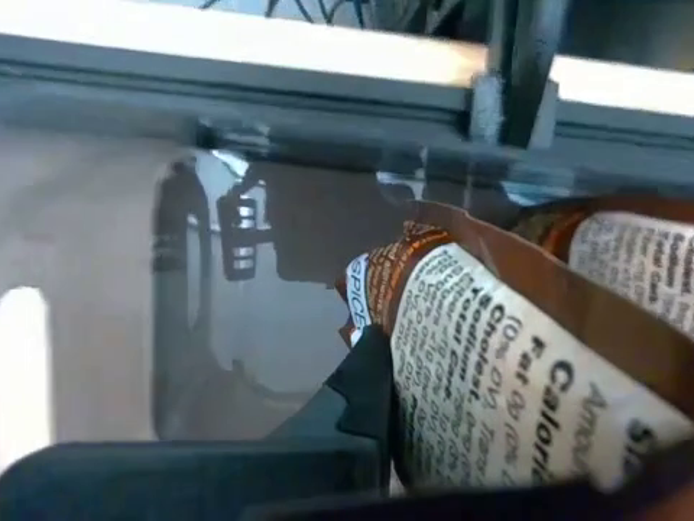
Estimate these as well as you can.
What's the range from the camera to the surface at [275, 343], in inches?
6.8 inches
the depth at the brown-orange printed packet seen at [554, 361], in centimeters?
5.6 centimeters
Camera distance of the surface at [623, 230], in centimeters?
10.3 centimeters
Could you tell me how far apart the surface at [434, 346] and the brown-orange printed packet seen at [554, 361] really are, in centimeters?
2.4 centimeters
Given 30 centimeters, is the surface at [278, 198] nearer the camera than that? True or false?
True
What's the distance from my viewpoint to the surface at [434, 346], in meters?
0.077 meters
